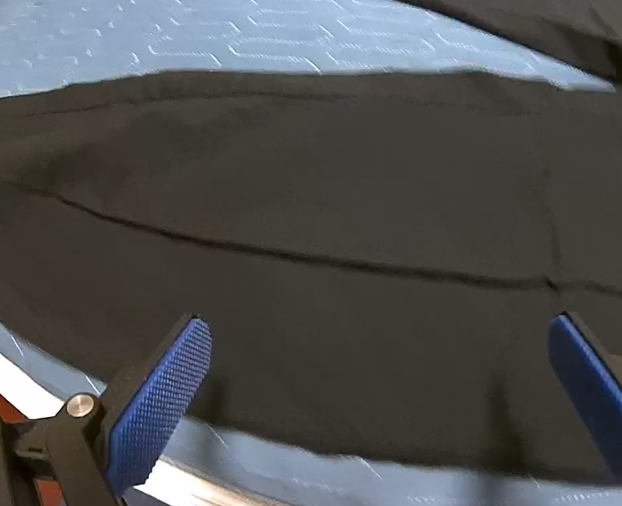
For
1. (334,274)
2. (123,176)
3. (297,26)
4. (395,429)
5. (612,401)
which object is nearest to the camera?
(612,401)

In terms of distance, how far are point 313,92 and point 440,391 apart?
163 mm

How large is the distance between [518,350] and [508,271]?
0.034 metres

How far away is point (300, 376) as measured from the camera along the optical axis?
15.6cm

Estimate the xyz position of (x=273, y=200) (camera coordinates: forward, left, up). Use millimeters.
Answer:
(186, 17, 24)

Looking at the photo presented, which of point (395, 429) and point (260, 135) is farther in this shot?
point (260, 135)

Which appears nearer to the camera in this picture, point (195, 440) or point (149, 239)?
point (195, 440)

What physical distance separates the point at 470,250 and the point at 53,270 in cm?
20.5

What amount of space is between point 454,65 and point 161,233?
190 mm

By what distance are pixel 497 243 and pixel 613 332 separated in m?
0.068

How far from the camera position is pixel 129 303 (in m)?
0.176

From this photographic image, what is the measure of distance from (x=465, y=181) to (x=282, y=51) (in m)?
0.144

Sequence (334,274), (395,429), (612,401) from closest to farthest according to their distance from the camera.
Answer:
(612,401)
(395,429)
(334,274)

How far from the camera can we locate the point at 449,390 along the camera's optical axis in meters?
0.145

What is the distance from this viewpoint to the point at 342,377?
6.03 inches

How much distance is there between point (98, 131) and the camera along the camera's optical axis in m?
0.216

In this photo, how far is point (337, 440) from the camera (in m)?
0.147

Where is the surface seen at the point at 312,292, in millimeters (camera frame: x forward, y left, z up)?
(168, 0, -16)

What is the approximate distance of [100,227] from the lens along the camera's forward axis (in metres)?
0.192

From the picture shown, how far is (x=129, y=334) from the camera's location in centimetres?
17.0

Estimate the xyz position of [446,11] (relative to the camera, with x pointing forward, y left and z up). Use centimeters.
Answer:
(24.0, -9.0, 16.8)

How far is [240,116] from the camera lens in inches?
8.26

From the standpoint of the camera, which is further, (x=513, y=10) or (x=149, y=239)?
(x=513, y=10)
